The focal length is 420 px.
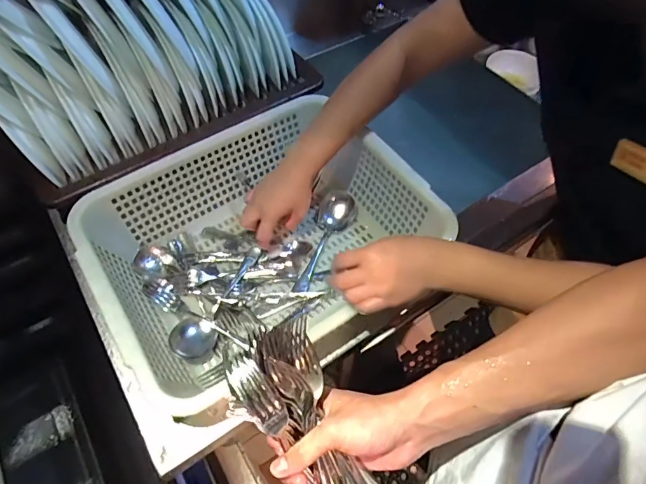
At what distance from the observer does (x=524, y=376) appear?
0.337 m

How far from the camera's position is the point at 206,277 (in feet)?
2.056

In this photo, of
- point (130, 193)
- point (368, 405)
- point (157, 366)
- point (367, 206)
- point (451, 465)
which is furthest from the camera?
point (367, 206)

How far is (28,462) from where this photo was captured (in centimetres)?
57.6

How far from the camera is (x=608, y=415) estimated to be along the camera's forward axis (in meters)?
0.303

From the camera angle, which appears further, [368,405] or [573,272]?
[573,272]

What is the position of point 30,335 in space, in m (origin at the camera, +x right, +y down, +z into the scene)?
(-0.500, 0.159, 0.723)

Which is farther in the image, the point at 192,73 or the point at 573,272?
the point at 192,73

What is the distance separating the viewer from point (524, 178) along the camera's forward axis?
2.515 ft

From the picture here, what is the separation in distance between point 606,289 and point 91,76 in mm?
631

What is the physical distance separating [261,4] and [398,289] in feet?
1.658

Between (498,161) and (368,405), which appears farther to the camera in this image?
(498,161)

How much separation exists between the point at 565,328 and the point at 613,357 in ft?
0.125

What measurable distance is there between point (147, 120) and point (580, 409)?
0.640 m

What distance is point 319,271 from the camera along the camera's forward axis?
2.133ft

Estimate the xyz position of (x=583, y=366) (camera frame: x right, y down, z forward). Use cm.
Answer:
(20.0, 9.6, 32.5)

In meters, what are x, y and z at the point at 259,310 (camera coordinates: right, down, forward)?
(-0.092, 0.099, 0.616)

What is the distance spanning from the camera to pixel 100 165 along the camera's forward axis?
62.9 cm

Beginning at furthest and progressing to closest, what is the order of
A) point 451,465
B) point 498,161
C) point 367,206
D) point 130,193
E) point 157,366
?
point 498,161
point 367,206
point 130,193
point 157,366
point 451,465

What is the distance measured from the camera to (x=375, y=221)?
0.695 metres

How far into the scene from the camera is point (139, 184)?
0.607 m

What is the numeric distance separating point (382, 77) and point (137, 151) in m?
0.381

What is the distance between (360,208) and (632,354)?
44.8cm
